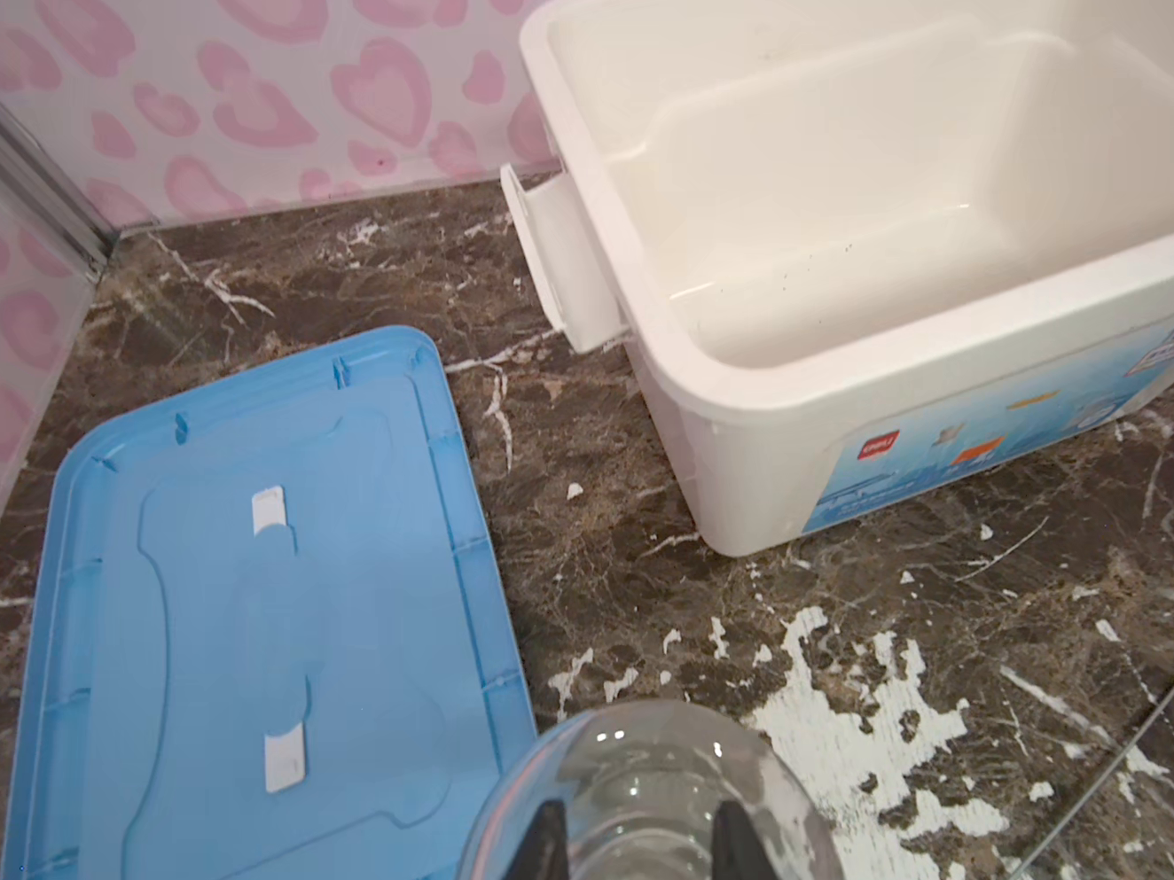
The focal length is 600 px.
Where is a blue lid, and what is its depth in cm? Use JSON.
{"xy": [277, 720], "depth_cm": 30.3}
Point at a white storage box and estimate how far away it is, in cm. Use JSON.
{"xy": [927, 202], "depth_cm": 41.8}
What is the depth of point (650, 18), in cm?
27.8
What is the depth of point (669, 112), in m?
0.314
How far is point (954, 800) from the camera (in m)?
0.269
